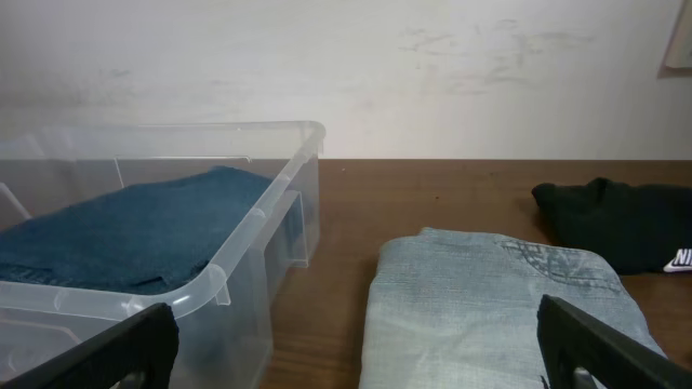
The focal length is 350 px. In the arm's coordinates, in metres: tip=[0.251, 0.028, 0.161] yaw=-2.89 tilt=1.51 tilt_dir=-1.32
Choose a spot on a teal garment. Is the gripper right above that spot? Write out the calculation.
Teal garment: pixel (131, 242)
Spot straight below the gripper: below the image
Error right in the image ≈ -0.212 m
Error up in the image ≈ 0.205 m
Image right, in the arm's axes = (cos(yaw), sin(yaw)) = (cos(-2.89), sin(-2.89)) = (-0.969, -0.249)
Image up, in the arm's axes = (-sin(yaw), cos(yaw)) = (0.249, -0.969)
Move = error right · image right + error up · image up = -0.212 · (-0.969, -0.249) + 0.205 · (0.249, -0.969) = (0.256, -0.146) m
Goal = tip + move = (0.251, 0.028) + (0.256, -0.146) = (0.507, -0.118) m
Distance to move = √(0.256² + (-0.146)²) = 0.295 m
Lined up (within 0.02 m)? 0.295 ≥ 0.02, so no
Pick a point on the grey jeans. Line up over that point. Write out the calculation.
Grey jeans: pixel (462, 282)
Spot straight below the gripper: below the image
Error right in the image ≈ 0.086 m
Error up in the image ≈ 0.141 m
Image right, in the arm's axes = (cos(yaw), sin(yaw)) = (cos(-2.89), sin(-2.89)) = (-0.969, -0.249)
Image up, in the arm's axes = (-sin(yaw), cos(yaw)) = (0.249, -0.969)
Move = error right · image right + error up · image up = 0.086 · (-0.969, -0.249) + 0.141 · (0.249, -0.969) = (-0.048, -0.158) m
Goal = tip + move = (0.251, 0.028) + (-0.048, -0.158) = (0.203, -0.130) m
Distance to move = √((-0.048)² + (-0.158)²) = 0.165 m
Already lined up (within 0.02 m)? 0.165 ≥ 0.02, so no
